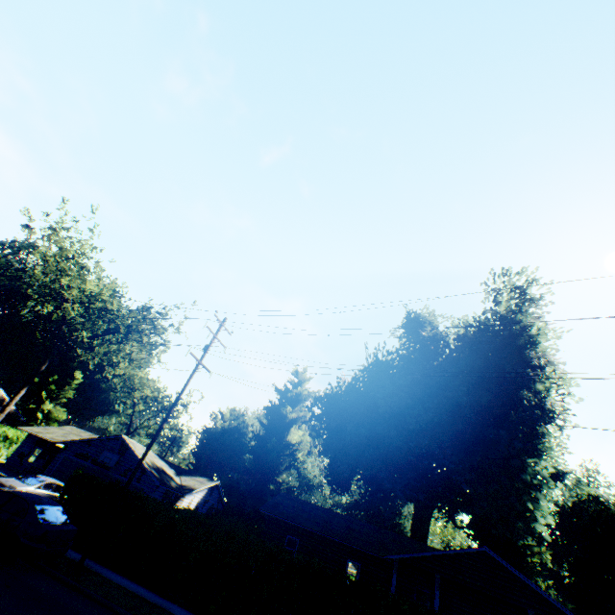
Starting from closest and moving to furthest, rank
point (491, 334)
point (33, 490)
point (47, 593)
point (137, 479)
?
point (47, 593)
point (33, 490)
point (137, 479)
point (491, 334)

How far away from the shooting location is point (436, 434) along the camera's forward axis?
97.9ft

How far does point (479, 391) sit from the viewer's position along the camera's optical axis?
25656 mm

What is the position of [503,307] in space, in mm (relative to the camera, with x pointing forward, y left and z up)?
(30047, -19108, -47)

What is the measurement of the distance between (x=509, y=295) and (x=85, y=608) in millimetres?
35284

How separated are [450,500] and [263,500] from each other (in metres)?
22.6

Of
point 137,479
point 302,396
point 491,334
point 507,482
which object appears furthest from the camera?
point 302,396

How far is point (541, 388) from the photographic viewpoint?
83.1 ft

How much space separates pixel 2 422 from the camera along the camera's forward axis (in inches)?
1650

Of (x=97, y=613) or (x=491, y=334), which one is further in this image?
(x=491, y=334)

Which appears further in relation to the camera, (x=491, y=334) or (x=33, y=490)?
(x=491, y=334)

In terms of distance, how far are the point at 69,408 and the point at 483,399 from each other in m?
80.9

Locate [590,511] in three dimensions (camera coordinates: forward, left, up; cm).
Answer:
(4150, -3819, -2756)

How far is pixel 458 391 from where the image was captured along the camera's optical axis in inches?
1235

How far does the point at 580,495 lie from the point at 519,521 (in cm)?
3295

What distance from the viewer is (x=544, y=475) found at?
20156 mm

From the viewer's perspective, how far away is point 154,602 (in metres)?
11.3

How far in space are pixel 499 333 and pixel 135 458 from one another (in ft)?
111

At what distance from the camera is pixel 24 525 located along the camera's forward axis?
10.4 m

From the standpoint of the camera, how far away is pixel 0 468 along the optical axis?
29219mm

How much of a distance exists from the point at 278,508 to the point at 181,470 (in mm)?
12999

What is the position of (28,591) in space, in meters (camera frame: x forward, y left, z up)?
(8.71, 7.91, -8.04)

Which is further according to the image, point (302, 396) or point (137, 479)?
point (302, 396)
